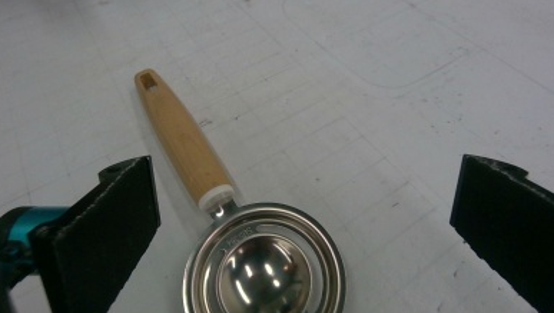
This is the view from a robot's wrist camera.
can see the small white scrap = 0
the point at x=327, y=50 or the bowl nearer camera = the bowl
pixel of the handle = x=182, y=136
